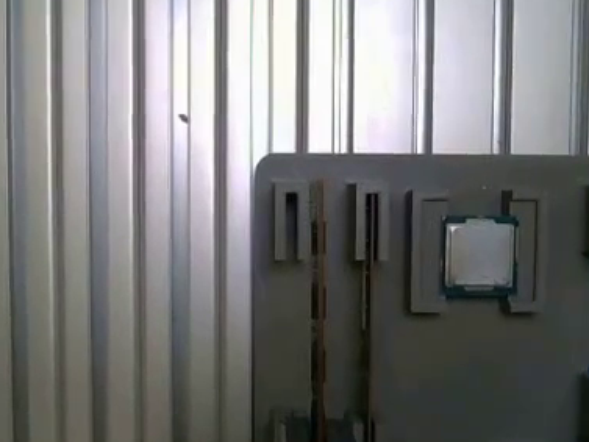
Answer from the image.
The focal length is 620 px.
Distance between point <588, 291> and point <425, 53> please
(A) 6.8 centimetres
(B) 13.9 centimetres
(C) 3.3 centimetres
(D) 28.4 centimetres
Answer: (B) 13.9 centimetres
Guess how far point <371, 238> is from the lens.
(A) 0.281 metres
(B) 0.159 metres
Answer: (A) 0.281 metres
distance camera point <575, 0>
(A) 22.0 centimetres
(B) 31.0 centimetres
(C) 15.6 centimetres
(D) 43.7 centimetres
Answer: (B) 31.0 centimetres
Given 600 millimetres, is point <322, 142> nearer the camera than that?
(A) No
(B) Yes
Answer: (B) Yes
